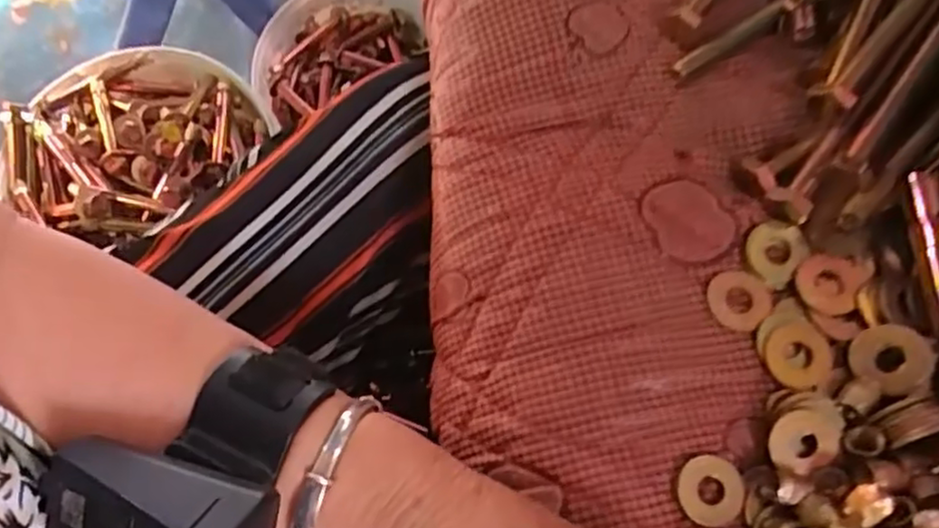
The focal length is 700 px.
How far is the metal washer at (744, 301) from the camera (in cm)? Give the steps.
Opposite edges: (706, 301), (774, 301)
True size: about 2.6 cm
Apparent size = 774 - 706 = 68 px
Depth = focal length * true size / apparent size = 700 * 2.6 / 68 = 26.8 cm
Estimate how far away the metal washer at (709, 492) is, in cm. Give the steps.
Opposite edges: (709, 454), (710, 527)
True size: about 2.7 cm
Apparent size = sqrt((710 - 709)^2 + (527 - 454)^2) = 73 px
Depth = focal length * true size / apparent size = 700 * 2.7 / 73 = 25.9 cm
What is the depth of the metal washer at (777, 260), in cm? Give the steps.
Opposite edges: (793, 225), (758, 278)
True size: about 2.5 cm
Apparent size = sqrt((793 - 758)^2 + (278 - 225)^2) = 64 px
Depth = focal length * true size / apparent size = 700 * 2.5 / 64 = 27.3 cm
